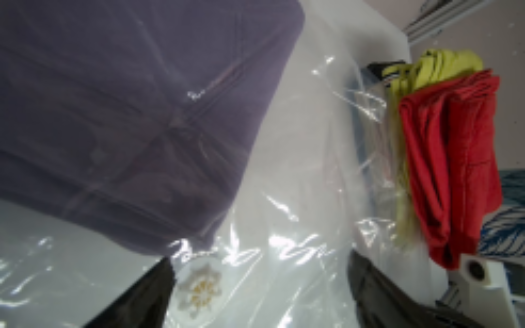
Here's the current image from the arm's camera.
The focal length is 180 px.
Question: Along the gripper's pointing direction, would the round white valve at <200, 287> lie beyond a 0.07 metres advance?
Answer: no

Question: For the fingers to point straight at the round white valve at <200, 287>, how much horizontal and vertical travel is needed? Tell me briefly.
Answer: I'd say 0.058 metres to the left and 0.093 metres down.

